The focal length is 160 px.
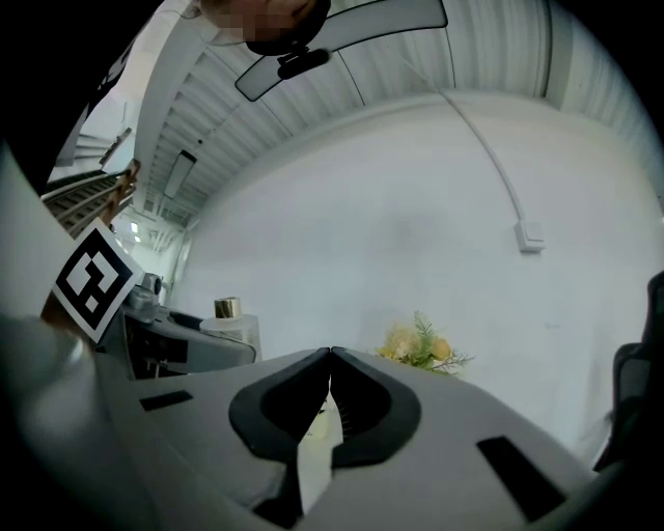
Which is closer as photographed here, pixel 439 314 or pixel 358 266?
pixel 439 314

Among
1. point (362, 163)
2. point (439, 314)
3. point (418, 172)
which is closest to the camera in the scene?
point (439, 314)

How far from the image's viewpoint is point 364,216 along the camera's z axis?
535 millimetres

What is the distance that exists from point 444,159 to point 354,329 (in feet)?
2.286

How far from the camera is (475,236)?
0.346 m

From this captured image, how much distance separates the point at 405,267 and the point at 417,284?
0.062 m

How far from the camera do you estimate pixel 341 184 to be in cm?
63.4

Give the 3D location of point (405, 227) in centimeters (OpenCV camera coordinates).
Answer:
(23.1, -12.9, 45.7)

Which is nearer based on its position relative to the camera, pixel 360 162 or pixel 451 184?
pixel 451 184

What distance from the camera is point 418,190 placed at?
46.4 cm

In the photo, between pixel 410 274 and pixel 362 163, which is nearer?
pixel 410 274

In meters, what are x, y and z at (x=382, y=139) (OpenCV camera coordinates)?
(0.243, -0.626, 0.607)

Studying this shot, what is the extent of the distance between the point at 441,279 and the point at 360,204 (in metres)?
0.380

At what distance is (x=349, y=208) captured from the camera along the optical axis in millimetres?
576

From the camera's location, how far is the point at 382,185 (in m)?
0.539

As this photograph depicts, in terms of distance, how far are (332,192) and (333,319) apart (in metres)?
0.525

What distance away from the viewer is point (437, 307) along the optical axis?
0.357m

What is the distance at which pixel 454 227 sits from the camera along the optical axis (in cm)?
38.2

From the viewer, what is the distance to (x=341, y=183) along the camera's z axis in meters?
0.636

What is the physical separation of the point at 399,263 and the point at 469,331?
26.4 cm

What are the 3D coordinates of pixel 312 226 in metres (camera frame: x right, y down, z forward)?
(-0.080, -0.173, 0.629)

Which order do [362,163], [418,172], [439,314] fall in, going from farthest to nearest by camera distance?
[362,163] > [418,172] > [439,314]

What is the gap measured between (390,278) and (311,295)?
271mm
